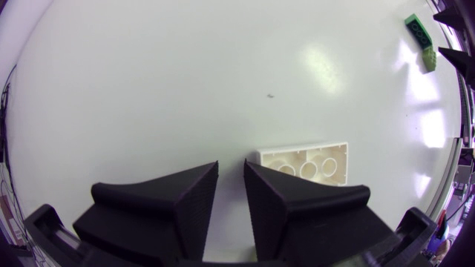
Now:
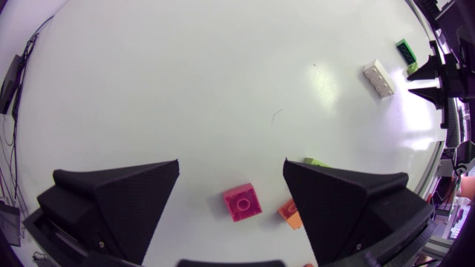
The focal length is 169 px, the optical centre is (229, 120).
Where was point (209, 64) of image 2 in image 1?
[108, 131]
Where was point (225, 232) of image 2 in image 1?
out of view
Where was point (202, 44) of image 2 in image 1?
[100, 101]
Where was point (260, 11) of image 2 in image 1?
[172, 17]
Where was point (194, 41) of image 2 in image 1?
[93, 97]
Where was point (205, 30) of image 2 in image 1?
[102, 76]
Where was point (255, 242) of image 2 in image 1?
out of view
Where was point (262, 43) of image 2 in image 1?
[170, 78]
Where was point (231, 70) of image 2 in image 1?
[130, 137]
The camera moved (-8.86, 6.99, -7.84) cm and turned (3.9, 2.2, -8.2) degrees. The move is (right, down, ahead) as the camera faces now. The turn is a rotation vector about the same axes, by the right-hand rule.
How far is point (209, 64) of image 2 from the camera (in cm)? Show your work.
Same point in image 1: (108, 131)
Lens distortion: too large to triangulate
Estimated depth ≈ 19.5 cm
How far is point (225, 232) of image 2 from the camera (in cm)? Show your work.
Same point in image 1: out of view, so can't triangulate
Estimated depth ≈ 17.0 cm
